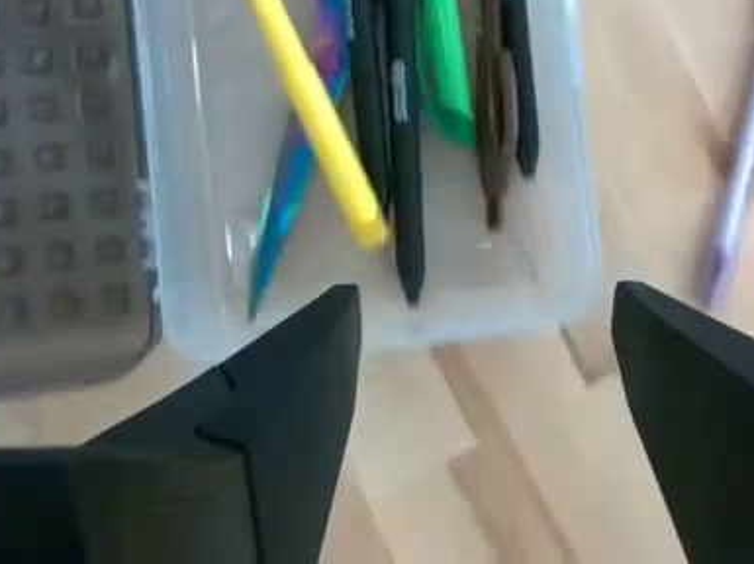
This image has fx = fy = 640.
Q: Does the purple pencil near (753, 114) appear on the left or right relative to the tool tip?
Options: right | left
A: right
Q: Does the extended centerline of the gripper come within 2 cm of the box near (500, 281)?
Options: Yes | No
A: No
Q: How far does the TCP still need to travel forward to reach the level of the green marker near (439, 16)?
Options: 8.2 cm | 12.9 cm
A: 12.9 cm
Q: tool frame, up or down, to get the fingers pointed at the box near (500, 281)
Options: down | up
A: down
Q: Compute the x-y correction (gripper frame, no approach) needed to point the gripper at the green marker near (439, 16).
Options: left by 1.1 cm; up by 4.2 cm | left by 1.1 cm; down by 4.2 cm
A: left by 1.1 cm; up by 4.2 cm
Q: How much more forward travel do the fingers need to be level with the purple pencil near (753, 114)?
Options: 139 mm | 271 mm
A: 139 mm
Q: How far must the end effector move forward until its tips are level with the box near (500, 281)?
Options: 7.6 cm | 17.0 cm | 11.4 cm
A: 11.4 cm
